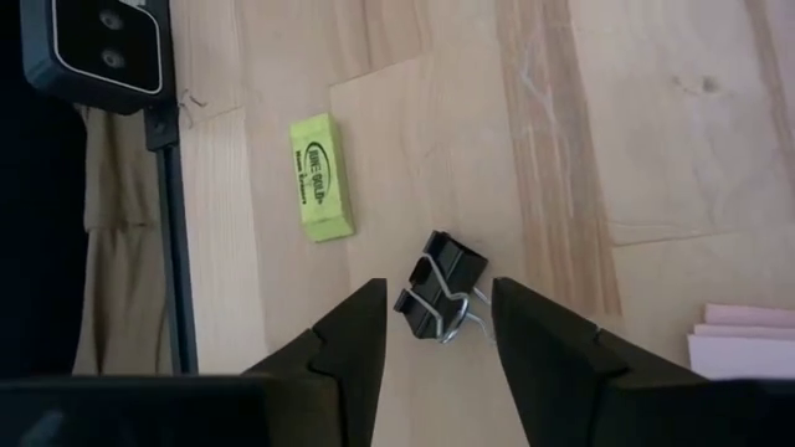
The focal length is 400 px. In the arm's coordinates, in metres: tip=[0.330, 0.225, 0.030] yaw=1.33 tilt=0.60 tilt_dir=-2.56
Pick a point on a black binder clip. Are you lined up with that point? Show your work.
Black binder clip: pixel (439, 286)
Spot straight below the gripper: (467, 283)
Error right in the image ≈ -0.009 m
Error up in the image ≈ -0.001 m
Image right, in the arm's axes = (cos(yaw), sin(yaw)) = (cos(1.33), sin(1.33)) = (0.238, 0.971)
Image up, in the arm's axes = (-sin(yaw), cos(yaw)) = (-0.971, 0.238)
Move = error right × image right + error up × image up = -0.009 × (0.238, 0.971) + (-0.001) × (-0.971, 0.238) = (-0.001, -0.009) m
Target = tip + move = (0.330, 0.225) + (-0.001, -0.009) = (0.329, 0.216) m
Length of the move = √((-0.001)² + (-0.009)²) = 0.009 m
Lined up (within 0.02 m)? 0.009 < 0.02, so yes
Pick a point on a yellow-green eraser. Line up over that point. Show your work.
Yellow-green eraser: pixel (321, 176)
Spot straight below the gripper: (467, 283)
Error right in the image ≈ -0.058 m
Error up in the image ≈ 0.039 m
Image right, in the arm's axes = (cos(yaw), sin(yaw)) = (cos(1.33), sin(1.33)) = (0.238, 0.971)
Image up, in the arm's axes = (-sin(yaw), cos(yaw)) = (-0.971, 0.238)
Move = error right × image right + error up × image up = -0.058 × (0.238, 0.971) + 0.039 × (-0.971, 0.238) = (-0.052, -0.047) m
Target = tip + move = (0.330, 0.225) + (-0.052, -0.047) = (0.278, 0.178) m
Length of the move = √((-0.052)² + (-0.047)²) = 0.070 m
Lined up to begin with (within 0.02 m)? 0.070 ≥ 0.02, so no
